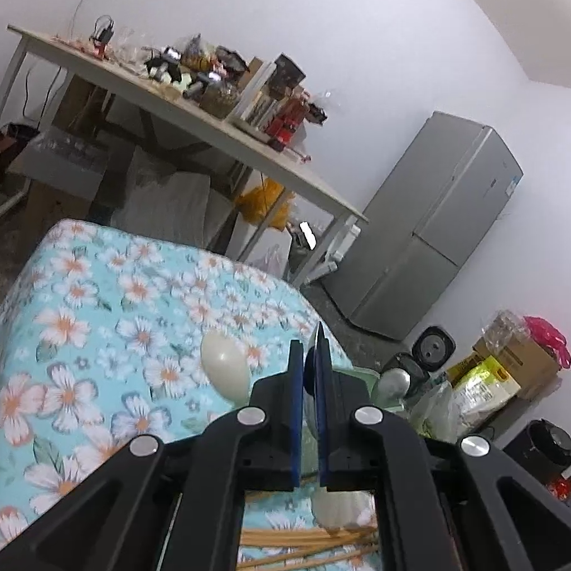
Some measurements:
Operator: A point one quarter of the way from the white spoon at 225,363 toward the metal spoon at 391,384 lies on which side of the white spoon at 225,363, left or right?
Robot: Right
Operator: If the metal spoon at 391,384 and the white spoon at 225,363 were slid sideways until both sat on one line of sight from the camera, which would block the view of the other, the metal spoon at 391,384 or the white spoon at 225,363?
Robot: The white spoon
